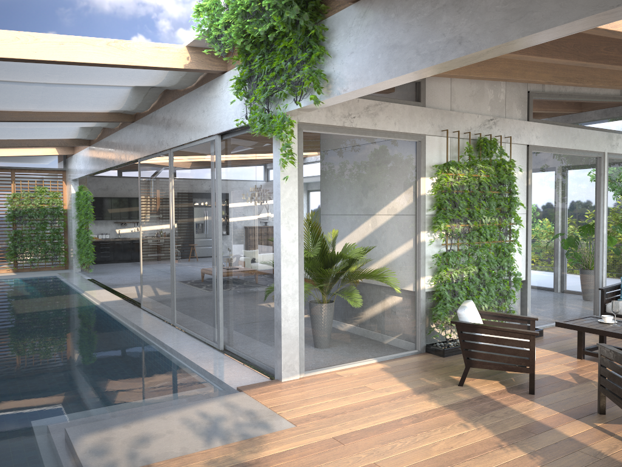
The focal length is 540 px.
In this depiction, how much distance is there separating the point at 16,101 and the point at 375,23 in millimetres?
6219

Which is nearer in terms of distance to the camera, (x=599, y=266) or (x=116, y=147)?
(x=599, y=266)

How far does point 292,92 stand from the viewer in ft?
16.3

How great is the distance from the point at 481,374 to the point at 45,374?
483 centimetres

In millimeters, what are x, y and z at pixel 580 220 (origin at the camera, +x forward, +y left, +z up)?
(8393, -4207, 203)

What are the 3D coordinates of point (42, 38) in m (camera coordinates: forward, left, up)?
(5.38, 2.68, 1.94)

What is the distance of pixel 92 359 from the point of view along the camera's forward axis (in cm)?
673

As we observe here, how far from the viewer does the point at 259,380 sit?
5631 millimetres

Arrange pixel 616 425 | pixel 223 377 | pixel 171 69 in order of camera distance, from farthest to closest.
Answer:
1. pixel 171 69
2. pixel 223 377
3. pixel 616 425

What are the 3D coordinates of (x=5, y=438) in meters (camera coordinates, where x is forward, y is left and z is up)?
(4.37, 2.48, -1.66)

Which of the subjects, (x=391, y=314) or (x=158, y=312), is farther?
(x=158, y=312)

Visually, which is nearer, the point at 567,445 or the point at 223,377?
the point at 567,445

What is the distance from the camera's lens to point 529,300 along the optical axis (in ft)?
25.2

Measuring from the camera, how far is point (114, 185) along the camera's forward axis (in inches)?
755

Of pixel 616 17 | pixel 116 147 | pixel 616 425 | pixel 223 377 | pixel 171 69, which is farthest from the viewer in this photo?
pixel 116 147

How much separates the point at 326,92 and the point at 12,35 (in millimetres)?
3165

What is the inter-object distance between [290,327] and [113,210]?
15008 millimetres

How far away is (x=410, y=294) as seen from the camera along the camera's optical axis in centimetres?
650

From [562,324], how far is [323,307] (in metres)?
2.88

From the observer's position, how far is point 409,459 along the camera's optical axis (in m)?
3.77

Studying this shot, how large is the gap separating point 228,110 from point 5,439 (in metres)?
4.03

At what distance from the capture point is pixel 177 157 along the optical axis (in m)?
8.05

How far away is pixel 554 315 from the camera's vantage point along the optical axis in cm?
810
